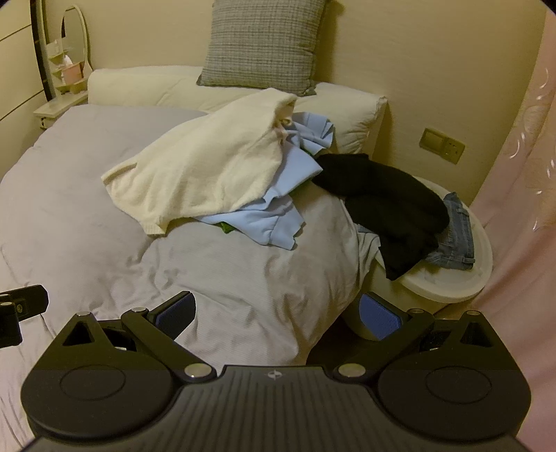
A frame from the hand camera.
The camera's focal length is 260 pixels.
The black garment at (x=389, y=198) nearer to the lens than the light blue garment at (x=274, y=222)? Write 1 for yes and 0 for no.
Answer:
0
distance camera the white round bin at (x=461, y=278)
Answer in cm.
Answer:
60.3
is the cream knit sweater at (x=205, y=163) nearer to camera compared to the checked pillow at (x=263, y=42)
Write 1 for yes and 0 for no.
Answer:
1
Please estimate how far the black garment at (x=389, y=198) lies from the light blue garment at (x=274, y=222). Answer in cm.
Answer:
30.9
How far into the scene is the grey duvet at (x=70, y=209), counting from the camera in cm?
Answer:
52.9
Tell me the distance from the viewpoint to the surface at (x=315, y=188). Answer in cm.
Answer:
63.8
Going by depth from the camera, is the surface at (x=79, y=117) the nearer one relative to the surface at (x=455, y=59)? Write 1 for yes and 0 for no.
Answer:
0
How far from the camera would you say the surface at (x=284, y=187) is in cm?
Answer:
52.5
